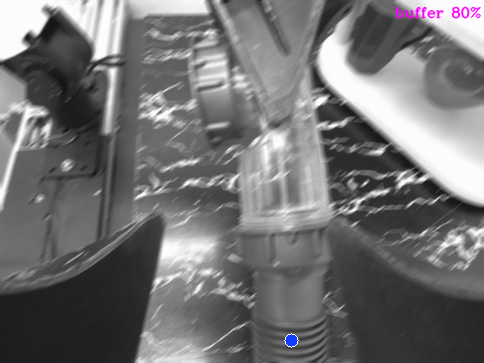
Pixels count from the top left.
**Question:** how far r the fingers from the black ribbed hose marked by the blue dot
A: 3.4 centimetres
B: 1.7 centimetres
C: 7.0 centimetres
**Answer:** C

